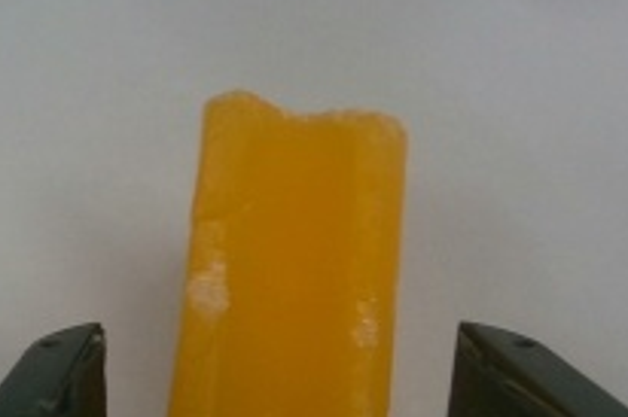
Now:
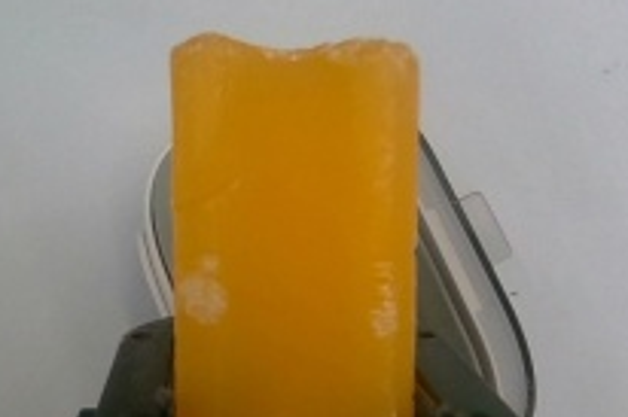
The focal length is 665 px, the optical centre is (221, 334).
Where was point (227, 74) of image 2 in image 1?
moved
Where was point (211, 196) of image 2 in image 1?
moved
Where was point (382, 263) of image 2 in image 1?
moved
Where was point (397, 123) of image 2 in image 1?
moved
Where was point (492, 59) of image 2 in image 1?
out of view
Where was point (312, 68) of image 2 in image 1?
moved
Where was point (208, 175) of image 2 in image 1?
moved
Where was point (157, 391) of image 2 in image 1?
on the gripper
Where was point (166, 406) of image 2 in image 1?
on the gripper
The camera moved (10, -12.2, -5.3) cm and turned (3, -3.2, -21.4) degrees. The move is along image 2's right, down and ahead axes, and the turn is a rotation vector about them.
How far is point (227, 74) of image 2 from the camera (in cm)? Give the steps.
In image 1: it moved, so can't triangulate
Depth by eye: about 7.6 cm
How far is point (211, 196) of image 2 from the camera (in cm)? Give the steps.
In image 1: it moved, so can't triangulate
Depth by eye: about 7.8 cm
